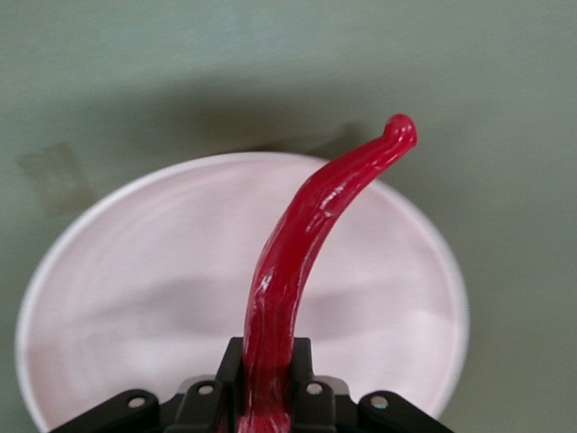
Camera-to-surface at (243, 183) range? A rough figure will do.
about 16 cm
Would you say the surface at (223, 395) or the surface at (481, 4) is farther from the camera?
the surface at (481, 4)
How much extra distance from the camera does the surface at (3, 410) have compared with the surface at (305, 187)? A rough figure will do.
about 6 cm
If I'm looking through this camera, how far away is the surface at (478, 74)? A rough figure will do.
about 17 cm
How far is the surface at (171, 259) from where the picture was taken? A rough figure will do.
about 18 cm
